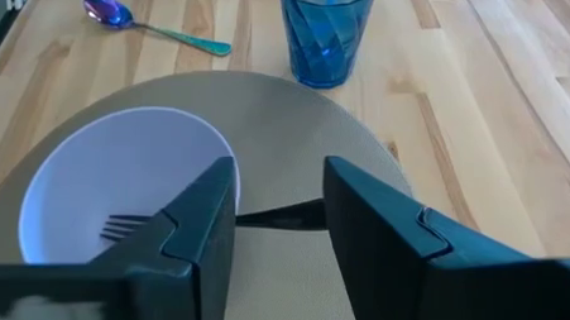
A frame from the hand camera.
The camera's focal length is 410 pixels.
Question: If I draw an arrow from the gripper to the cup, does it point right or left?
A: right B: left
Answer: A

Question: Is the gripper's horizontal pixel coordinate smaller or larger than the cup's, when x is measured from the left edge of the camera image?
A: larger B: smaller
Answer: B

